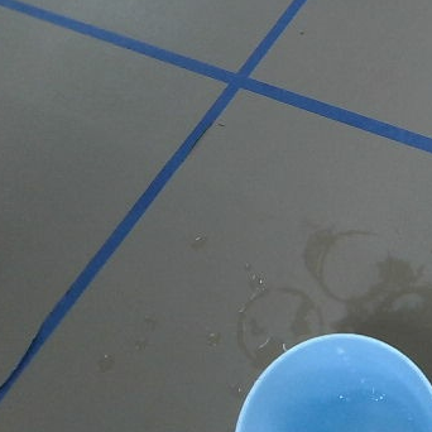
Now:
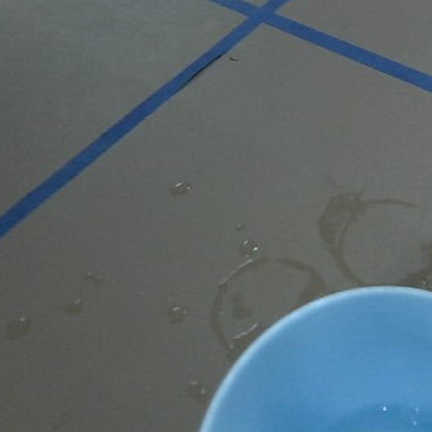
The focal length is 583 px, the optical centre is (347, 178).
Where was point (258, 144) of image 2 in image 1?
[251, 198]
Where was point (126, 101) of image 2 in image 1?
[146, 174]
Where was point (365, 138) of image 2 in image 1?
[330, 182]
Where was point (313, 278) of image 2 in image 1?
[304, 299]
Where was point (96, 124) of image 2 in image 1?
[127, 197]
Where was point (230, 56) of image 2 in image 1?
[219, 122]
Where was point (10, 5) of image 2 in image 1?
[37, 98]
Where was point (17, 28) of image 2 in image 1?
[47, 119]
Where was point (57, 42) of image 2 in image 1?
[82, 128]
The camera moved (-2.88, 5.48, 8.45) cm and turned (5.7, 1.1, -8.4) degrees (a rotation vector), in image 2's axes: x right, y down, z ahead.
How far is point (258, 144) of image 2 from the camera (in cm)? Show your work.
Same point in image 1: (251, 198)
Lens distortion: small
With the camera's turn undone = (251, 198) rotated by (-5.7, -1.1, 8.4) degrees = (233, 241)
Shift in y = 241 - 144 = 97 px
Pixels from centre = 241 - 178 = 63 px
Depth = (focal length * move down - pixels from centre * move ahead) / shift = (583 * 5.48 - 63 * 8.45) / 97 = (3194.84 - 532.35) / 97 = 2662.49 / 97 = 27.4 cm
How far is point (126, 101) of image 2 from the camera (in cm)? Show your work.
Same point in image 1: (146, 174)
Lens distortion: small
With the camera's turn undone = (146, 174) rotated by (-5.7, -1.1, 8.4) degrees = (132, 202)
Shift in y = 202 - 101 = 101 px
Pixels from centre = 202 - 178 = 24 px
Depth = (focal length * move down - pixels from centre * move ahead) / shift = (583 * 5.48 - 24 * 8.45) / 101 = (3194.84 - 202.8) / 101 = 2992.04 / 101 = 29.6 cm
